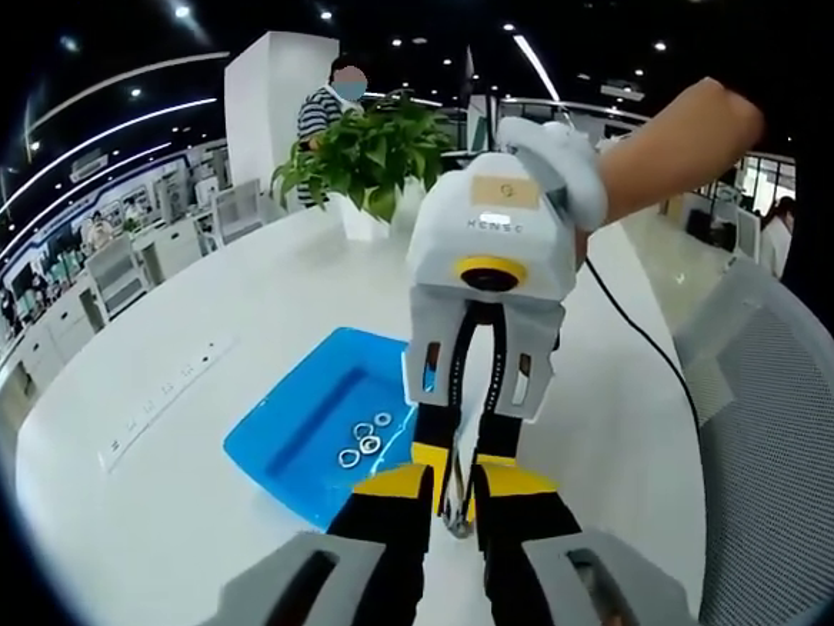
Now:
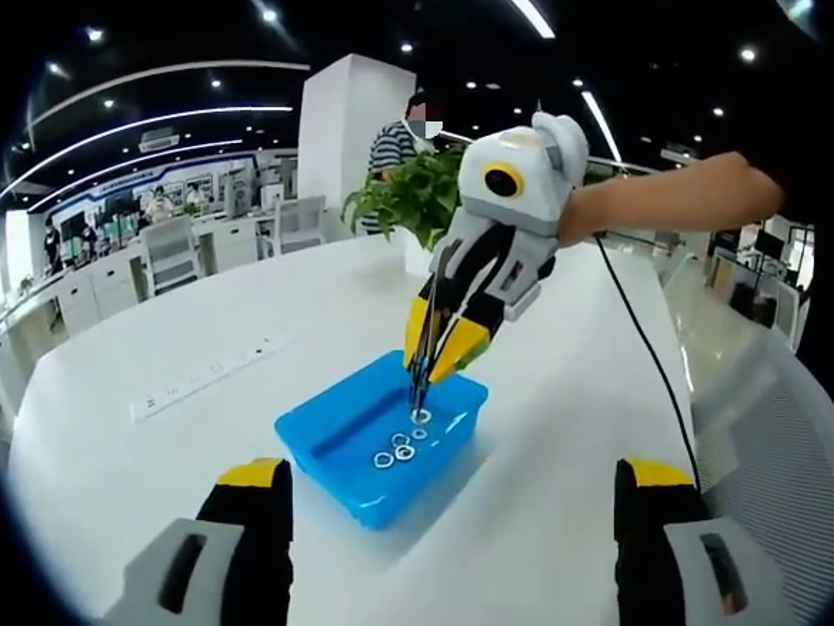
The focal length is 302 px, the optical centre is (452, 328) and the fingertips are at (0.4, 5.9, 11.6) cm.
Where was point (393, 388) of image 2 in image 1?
[347, 369]
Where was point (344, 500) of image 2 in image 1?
[311, 517]
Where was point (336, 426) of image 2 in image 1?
[291, 429]
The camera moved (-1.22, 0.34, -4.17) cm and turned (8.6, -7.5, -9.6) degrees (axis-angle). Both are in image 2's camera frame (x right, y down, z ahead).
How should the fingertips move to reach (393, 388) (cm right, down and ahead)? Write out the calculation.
In image 1: (347, 369)
Lens distortion: too large to triangulate
Depth ≈ 34.0 cm
Right of the camera ≈ -6.8 cm
Down from the camera ≈ 6.9 cm
From the fingertips = (right, down, depth) - fingertips = (-6.8, 6.9, 34.0) - (0.4, 5.9, 11.6) = (-7.2, 1.0, 22.4) cm
Between the fingers? no
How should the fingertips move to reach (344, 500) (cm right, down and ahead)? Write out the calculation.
In image 1: (311, 517)
Lens distortion: too large to triangulate
Depth ≈ 17.1 cm
Right of the camera ≈ -7.2 cm
Down from the camera ≈ 11.7 cm
From the fingertips = (right, down, depth) - fingertips = (-7.2, 11.7, 17.1) - (0.4, 5.9, 11.6) = (-7.6, 5.8, 5.5) cm
Between the fingers? no
